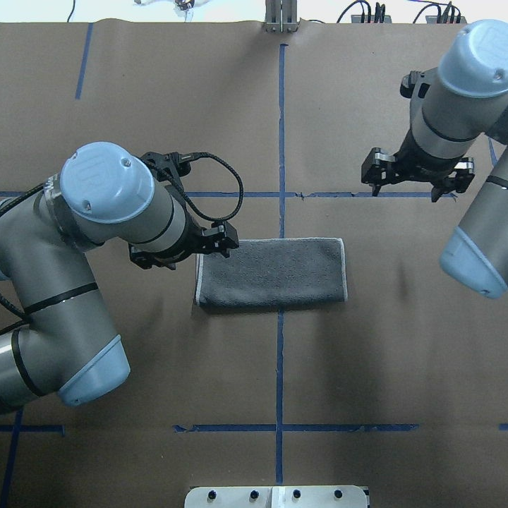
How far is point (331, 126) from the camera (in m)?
0.947
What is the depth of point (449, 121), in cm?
52.2
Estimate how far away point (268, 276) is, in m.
0.831
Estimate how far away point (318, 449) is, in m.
0.742
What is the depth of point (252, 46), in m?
1.020
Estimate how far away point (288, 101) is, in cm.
97.0
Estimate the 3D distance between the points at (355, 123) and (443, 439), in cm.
58.0
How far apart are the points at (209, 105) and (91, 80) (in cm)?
24.2
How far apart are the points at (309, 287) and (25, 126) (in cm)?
62.6
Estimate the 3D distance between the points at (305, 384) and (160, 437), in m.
0.236
